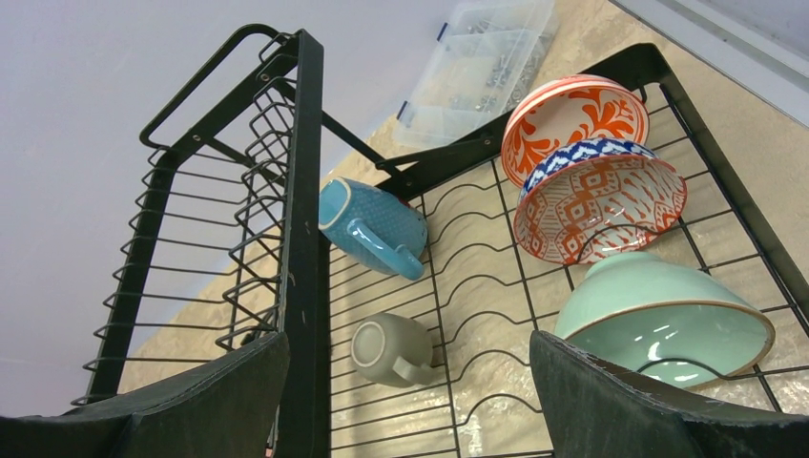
To move the teal bowl at pixel [667, 296] closer to the middle of the picture, which way would it have to go, right or left?
A. right
B. left
Answer: B
Would panning the wrist camera slightly right bring the teal bowl at pixel [667, 296] nearer the image centre?
A. yes
B. no
Answer: A
